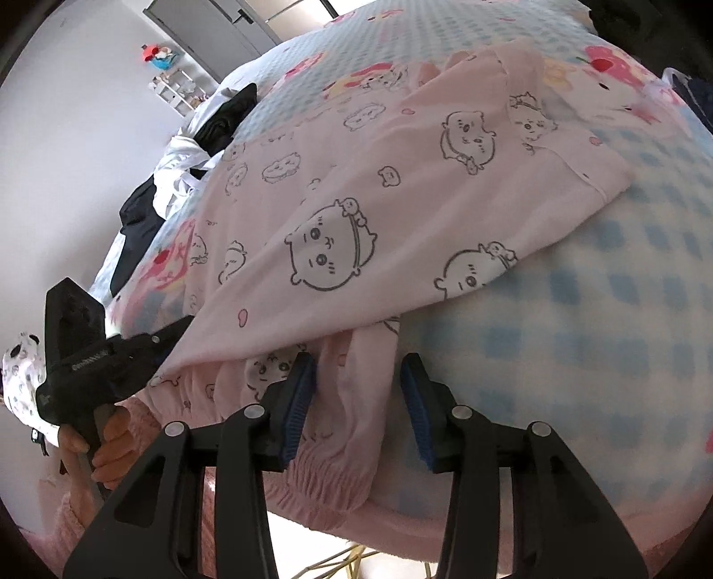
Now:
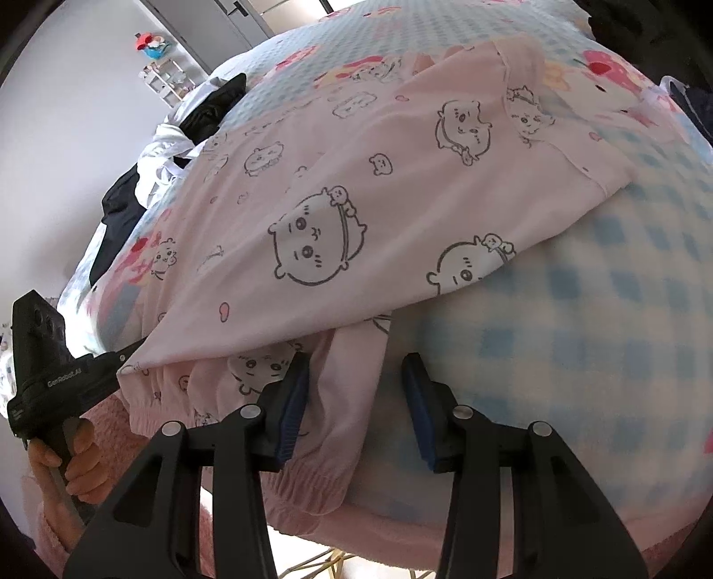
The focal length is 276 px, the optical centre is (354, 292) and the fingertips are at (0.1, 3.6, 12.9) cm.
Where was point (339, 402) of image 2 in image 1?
[359, 403]
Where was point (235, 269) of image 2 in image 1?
[253, 277]
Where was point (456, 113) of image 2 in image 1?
[460, 124]
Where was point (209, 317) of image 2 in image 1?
[228, 323]
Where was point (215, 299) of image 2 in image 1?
[234, 306]
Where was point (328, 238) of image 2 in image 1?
[341, 247]
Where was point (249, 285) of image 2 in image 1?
[267, 292]
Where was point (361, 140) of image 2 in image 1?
[370, 153]
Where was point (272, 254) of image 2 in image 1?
[288, 262]
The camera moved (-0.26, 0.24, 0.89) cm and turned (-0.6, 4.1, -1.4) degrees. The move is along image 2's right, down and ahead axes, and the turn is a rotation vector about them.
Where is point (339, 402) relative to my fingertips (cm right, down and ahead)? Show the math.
Same point in image 1: (359, 403)
Lens distortion: small
With the camera's turn undone = (359, 403) rotated by (0.6, -4.1, 1.4) degrees = (337, 400)
Disparity in x = 337 - 339 = -2 px, too small to triangulate
Depth: about 9.6 cm
Right of the camera: about -0.5 cm
Down from the camera: about 4.1 cm
Offset = (right, down, depth) - fingertips = (-0.5, 4.1, 9.6) - (0.1, 3.6, 12.9) = (-0.6, 0.5, -3.3) cm
Would closing now pinch that exact spot? maybe
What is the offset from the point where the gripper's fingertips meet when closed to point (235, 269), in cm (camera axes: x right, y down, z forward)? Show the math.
Same point in image 1: (253, 277)
Lens distortion: small
With the camera's turn undone = (253, 277) rotated by (0.6, -4.1, 1.4) degrees = (230, 271)
Disparity in x = 230 - 235 = -5 px, too small to triangulate
Depth: about 11.8 cm
Right of the camera: about -5.5 cm
Down from the camera: about -1.0 cm
Offset = (right, down, depth) - fingertips = (-5.5, -1.0, 11.8) - (0.1, 3.6, 12.9) = (-5.6, -4.6, -1.1) cm
Would closing now pinch that exact spot? no
